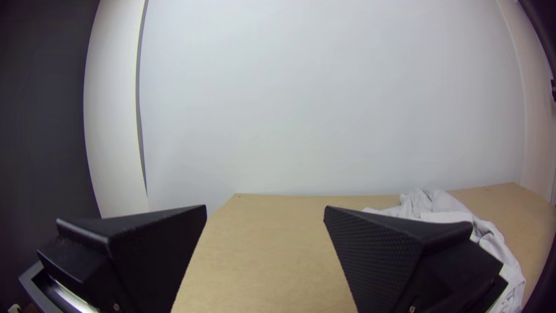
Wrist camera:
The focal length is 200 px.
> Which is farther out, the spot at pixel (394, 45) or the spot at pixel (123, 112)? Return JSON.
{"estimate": "spot at pixel (123, 112)"}
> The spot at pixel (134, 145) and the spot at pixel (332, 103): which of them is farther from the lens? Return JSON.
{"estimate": "spot at pixel (134, 145)"}
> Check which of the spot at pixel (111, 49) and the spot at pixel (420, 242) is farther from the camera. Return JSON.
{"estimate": "spot at pixel (111, 49)"}
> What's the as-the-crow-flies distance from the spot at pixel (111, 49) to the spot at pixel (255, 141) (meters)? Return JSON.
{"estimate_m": 0.820}
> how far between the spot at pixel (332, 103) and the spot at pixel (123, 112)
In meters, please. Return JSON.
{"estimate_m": 0.774}
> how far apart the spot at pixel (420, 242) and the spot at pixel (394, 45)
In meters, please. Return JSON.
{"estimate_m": 0.637}
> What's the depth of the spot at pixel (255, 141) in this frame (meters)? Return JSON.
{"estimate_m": 0.573}
